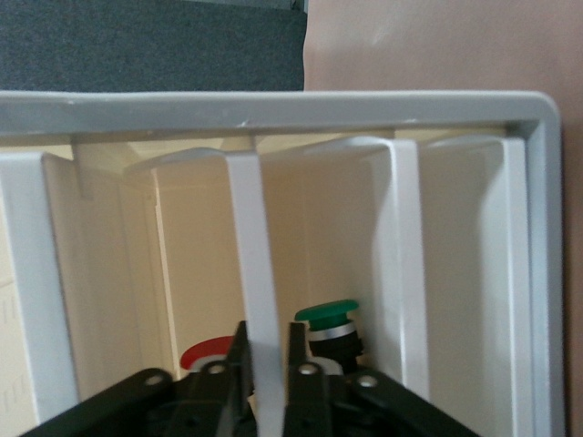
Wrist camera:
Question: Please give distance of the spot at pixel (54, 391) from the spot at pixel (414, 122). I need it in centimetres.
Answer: About 16.4 centimetres apart.

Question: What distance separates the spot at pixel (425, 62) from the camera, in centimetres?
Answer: I'd say 26.5 centimetres.

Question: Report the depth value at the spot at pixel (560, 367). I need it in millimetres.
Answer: Its depth is about 175 millimetres.

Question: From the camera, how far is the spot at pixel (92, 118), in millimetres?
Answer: The spot at pixel (92, 118) sits about 114 millimetres away.

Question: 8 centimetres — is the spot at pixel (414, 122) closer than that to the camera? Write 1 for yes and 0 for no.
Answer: 0

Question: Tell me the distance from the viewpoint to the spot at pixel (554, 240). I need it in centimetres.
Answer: The camera is 17.0 centimetres from the spot at pixel (554, 240).

